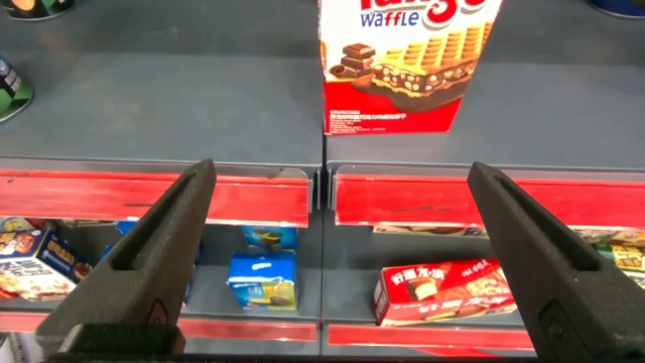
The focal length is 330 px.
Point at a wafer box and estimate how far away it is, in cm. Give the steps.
Location: (401, 45)
Opposite edges: (323, 67), (475, 67)
Apparent size = 475 - 323 = 152 px
True size ≈ 9.6 cm
Depth = focal length · true size / apparent size = 330 · 9.6 / 152 = 20.8 cm
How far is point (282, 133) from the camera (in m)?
0.254
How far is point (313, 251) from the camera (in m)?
0.634
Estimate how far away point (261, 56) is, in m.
0.317
